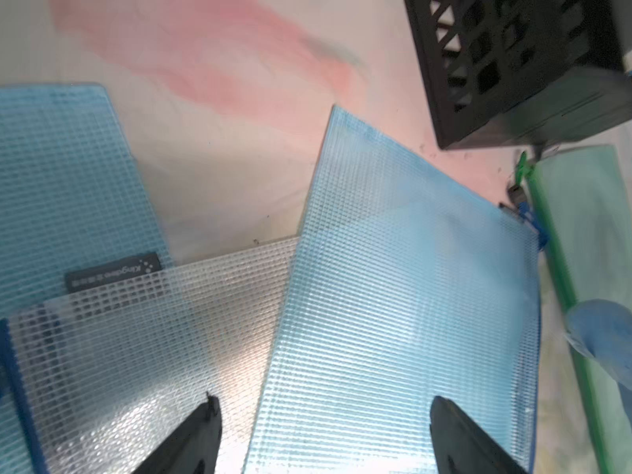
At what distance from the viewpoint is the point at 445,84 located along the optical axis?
0.208 meters

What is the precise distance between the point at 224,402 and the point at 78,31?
0.178 m

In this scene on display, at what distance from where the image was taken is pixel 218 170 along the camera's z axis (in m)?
0.147

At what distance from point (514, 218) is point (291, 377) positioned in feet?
0.808

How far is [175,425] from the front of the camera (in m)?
0.122

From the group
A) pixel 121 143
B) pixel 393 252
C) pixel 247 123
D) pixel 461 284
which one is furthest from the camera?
pixel 461 284

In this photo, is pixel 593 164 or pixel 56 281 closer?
pixel 56 281

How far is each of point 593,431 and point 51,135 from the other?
0.487 meters

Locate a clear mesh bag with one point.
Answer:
[139,329]

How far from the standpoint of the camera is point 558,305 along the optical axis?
0.261 m

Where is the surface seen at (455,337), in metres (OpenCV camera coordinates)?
(0.106, 0.072, 0.195)

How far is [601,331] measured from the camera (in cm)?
18.9

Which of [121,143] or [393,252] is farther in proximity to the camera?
[393,252]

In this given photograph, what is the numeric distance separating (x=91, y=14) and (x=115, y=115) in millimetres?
46

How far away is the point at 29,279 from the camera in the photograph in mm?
111

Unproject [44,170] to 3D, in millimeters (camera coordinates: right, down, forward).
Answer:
(-114, -26, 118)

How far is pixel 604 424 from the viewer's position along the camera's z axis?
0.852 ft

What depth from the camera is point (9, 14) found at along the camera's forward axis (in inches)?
4.85
